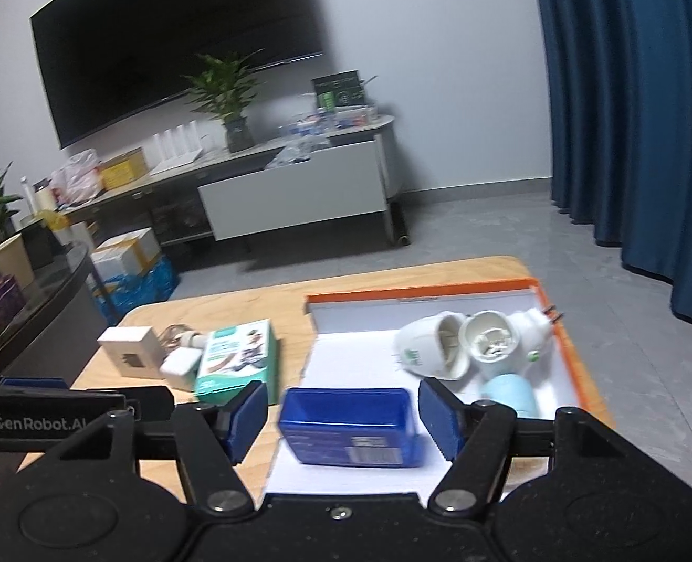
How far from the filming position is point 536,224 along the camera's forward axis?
1351 millimetres

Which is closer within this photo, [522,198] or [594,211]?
[594,211]

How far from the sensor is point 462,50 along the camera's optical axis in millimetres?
1322

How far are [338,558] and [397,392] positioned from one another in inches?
7.95

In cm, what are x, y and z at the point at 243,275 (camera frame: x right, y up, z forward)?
(-38.2, 2.1, 142.8)

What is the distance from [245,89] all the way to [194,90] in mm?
279

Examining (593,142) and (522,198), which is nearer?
(593,142)

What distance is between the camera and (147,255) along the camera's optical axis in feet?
4.33

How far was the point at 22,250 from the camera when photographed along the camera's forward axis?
613 millimetres

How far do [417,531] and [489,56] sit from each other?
5.543ft

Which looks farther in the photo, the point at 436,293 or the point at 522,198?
the point at 522,198

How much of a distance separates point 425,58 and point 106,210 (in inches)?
55.68

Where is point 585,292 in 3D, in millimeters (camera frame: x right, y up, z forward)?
(672, -26, 953)

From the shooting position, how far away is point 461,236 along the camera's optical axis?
1.38 metres

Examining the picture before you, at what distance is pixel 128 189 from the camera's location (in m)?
1.35

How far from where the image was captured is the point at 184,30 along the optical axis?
48.83 inches

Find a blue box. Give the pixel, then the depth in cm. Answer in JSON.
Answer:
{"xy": [349, 430], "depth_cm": 22.6}

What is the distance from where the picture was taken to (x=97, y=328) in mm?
744
